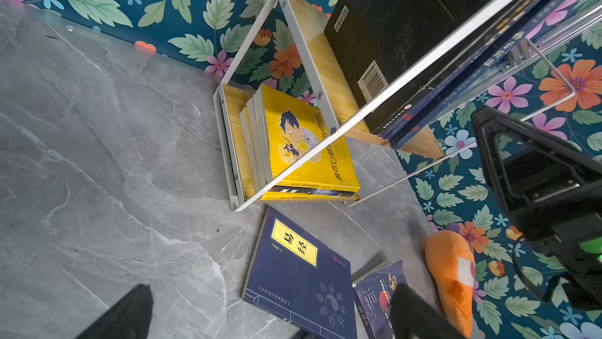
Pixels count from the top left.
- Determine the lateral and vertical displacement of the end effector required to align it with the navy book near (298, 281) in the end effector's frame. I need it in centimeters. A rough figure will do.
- right by 4 cm; down by 22 cm
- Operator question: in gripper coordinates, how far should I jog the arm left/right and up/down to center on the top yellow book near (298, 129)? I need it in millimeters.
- right by 46 mm; down by 52 mm
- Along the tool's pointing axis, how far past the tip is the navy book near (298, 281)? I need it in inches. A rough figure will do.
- roughly 7 in
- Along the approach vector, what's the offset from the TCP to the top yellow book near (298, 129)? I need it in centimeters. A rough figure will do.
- roughly 32 cm
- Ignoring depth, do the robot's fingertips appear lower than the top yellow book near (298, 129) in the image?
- yes
